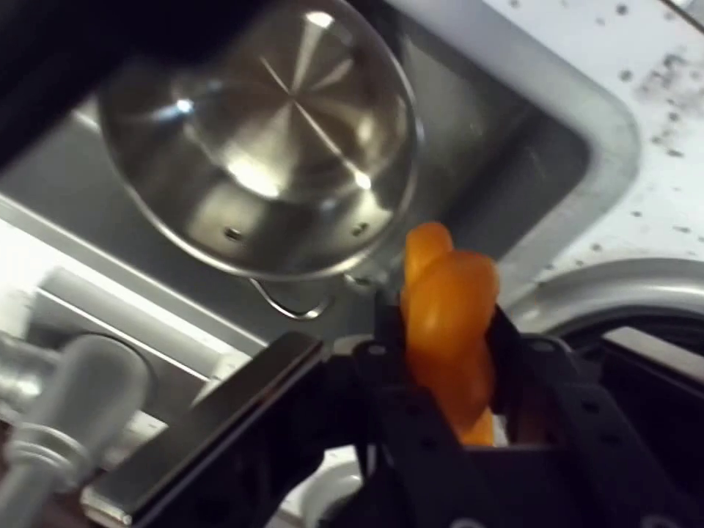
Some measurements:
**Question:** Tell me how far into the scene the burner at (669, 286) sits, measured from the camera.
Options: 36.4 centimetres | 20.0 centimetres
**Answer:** 20.0 centimetres

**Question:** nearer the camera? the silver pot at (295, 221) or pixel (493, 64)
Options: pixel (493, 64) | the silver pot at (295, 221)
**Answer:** pixel (493, 64)

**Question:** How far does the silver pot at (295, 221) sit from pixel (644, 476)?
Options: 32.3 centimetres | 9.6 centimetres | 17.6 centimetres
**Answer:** 17.6 centimetres

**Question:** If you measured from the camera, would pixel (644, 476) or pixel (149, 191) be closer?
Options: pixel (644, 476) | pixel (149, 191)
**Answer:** pixel (644, 476)

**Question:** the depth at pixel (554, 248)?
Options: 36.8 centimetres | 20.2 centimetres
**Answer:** 20.2 centimetres

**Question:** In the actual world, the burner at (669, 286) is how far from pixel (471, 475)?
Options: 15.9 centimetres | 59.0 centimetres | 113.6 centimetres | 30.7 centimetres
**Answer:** 15.9 centimetres

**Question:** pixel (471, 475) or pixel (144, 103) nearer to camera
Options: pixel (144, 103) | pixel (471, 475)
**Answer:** pixel (471, 475)

